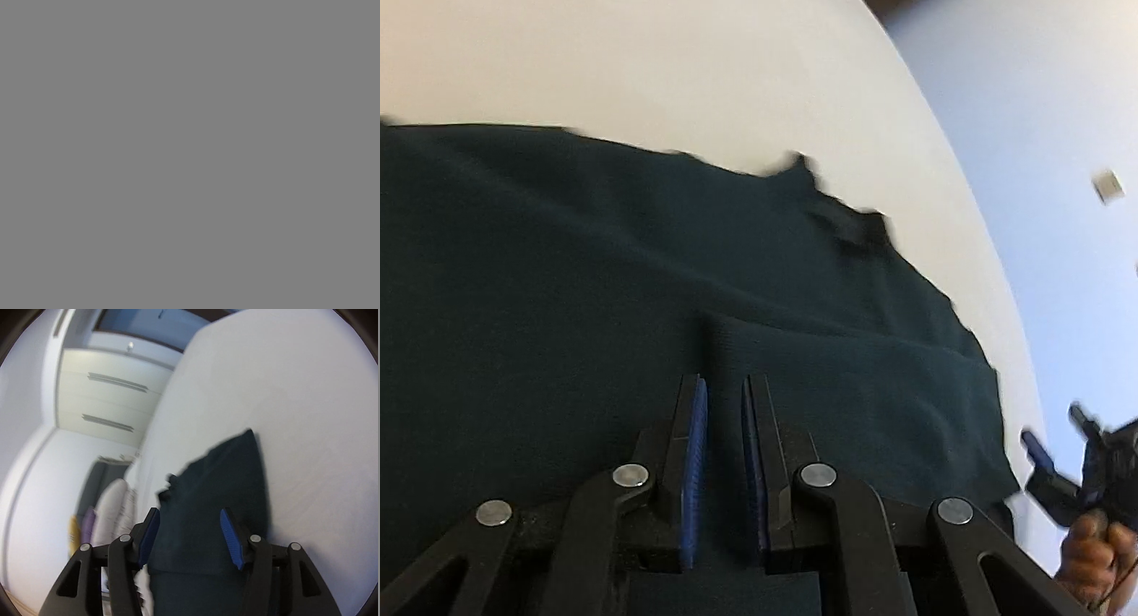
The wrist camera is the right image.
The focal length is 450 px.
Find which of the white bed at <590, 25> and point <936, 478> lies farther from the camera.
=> Point <936, 478>
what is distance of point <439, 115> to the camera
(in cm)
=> ~11.5 centimeters
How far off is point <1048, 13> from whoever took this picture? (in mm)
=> ~1292 millimeters
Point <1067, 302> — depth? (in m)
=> ~1.228 meters
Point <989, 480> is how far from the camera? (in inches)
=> ~12.4 inches
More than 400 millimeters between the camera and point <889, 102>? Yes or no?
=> Yes
